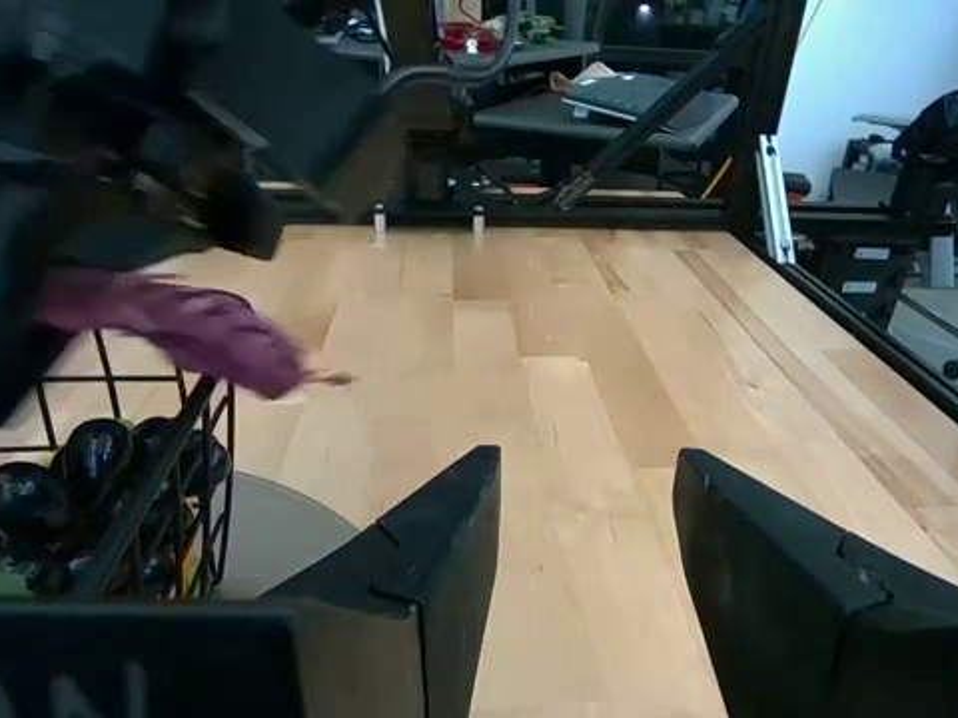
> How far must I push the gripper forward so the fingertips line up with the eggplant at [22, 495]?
Approximately 0.067 meters.
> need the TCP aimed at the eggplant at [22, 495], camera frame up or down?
Shift down, then it points at the eggplant at [22, 495].
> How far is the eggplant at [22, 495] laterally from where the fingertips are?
It's 0.161 meters to the left.
